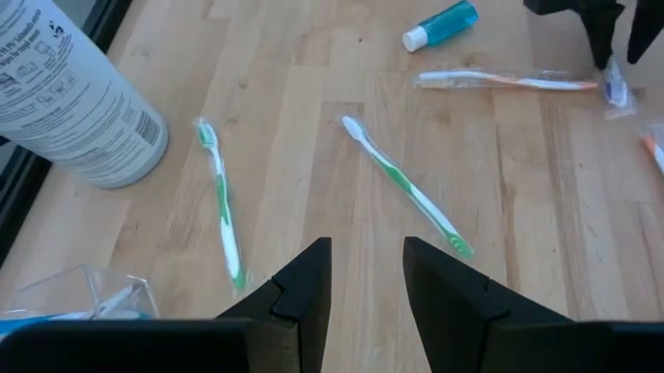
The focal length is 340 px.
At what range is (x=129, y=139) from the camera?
0.319 m

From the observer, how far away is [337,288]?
0.300m

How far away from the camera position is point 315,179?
34.3 centimetres

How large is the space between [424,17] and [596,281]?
341mm

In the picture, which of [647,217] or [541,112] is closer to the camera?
[647,217]

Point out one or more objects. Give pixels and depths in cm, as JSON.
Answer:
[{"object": "canister", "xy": [73, 104], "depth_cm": 26.0}]

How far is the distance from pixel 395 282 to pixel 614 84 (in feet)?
1.045

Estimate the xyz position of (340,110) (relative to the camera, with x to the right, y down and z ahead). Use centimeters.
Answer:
(0.7, -8.8, 37.2)

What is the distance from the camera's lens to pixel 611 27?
0.328m

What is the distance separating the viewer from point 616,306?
27.5cm

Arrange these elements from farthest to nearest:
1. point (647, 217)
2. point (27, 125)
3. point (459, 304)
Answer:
1. point (647, 217)
2. point (27, 125)
3. point (459, 304)

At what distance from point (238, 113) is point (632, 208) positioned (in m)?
0.404

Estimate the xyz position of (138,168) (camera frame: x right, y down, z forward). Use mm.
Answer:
(-203, -22, 346)

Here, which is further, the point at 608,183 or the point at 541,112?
the point at 541,112

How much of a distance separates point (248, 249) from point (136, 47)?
0.324 metres

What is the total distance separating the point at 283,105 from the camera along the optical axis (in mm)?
382

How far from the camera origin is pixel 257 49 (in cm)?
41.9

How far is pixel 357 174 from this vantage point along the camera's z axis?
0.341m
